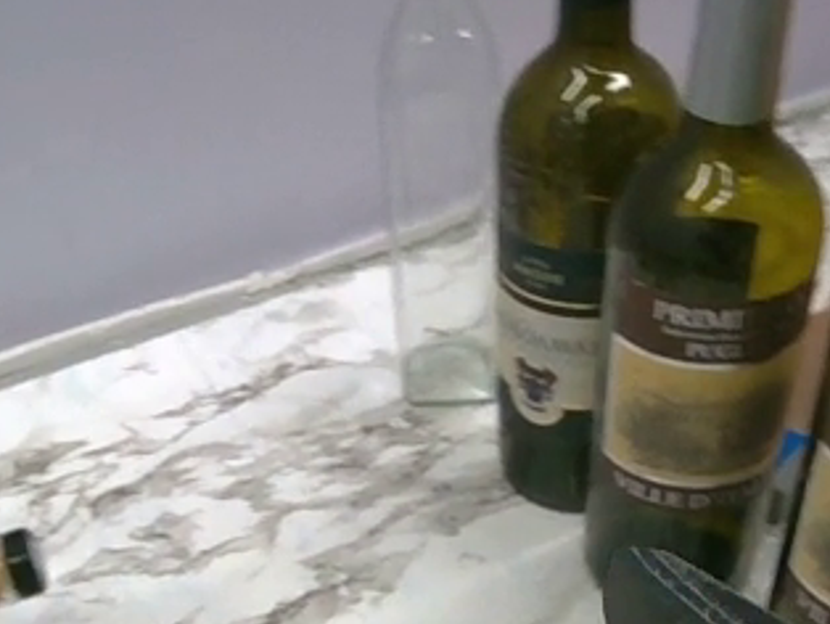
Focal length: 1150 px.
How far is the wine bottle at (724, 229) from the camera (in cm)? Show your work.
Real span ≈ 6.8 cm
Endpoints: (614, 220), (822, 237)
Apparent span = √((822 - 614)² + (237 - 220)²) = 209 px
Depth = focal length · real span / apparent span = 1150 · 6.8 / 209 = 37.4 cm
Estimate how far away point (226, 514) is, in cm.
56.9
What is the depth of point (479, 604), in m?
0.51
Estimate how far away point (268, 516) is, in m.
0.57
